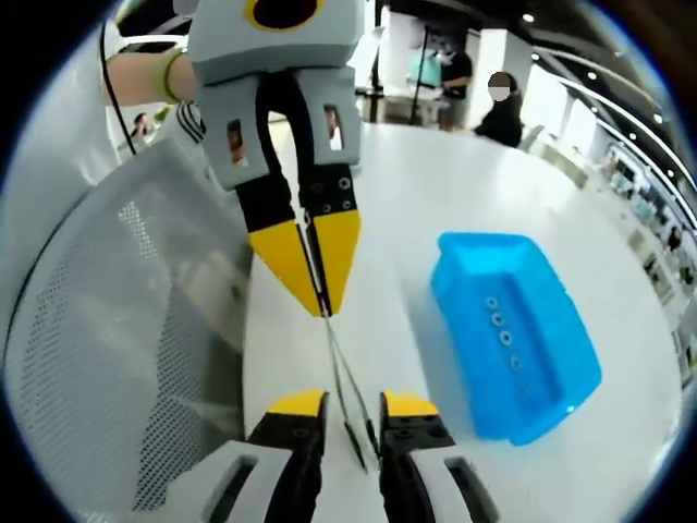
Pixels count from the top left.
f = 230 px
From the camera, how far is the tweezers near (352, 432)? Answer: 0.132 metres
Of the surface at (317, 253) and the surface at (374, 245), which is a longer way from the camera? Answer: the surface at (374, 245)
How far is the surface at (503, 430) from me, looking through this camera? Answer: 0.096 metres
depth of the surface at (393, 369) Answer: 0.161 metres
